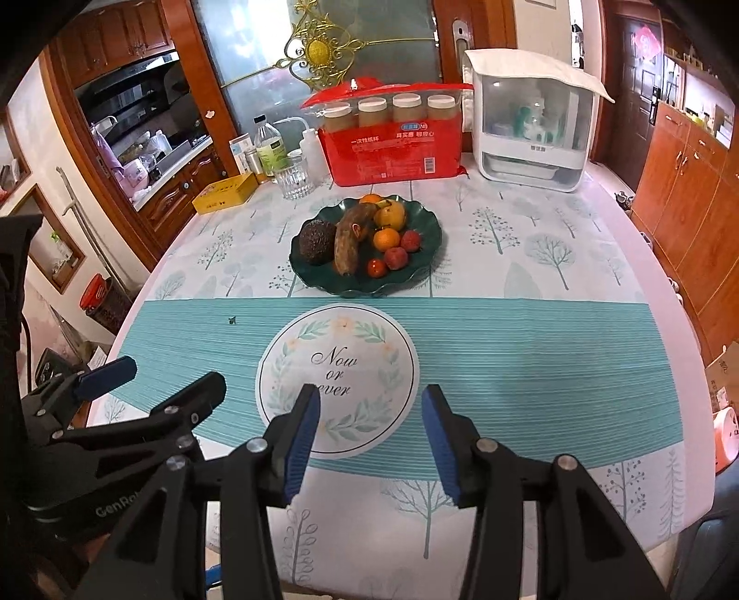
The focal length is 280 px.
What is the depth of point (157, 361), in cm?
38.8
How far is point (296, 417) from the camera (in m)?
0.094
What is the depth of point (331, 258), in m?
0.435
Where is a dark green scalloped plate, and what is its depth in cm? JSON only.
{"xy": [425, 258], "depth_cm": 39.0}
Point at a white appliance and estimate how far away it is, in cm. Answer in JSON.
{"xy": [531, 119], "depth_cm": 38.9}
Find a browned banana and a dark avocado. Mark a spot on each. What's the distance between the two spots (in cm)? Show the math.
Browned banana: pixel (348, 240), depth ≈ 37.0 cm
Dark avocado: pixel (317, 240), depth ≈ 40.2 cm
Gap in the image plane ≈ 5.1 cm
Depth gap = 40.2 − 37.0 = 3.2 cm
Total distance = √(gap in the image plane² + depth gap²) = √(5.1² + 3.2²) = 6.0 cm
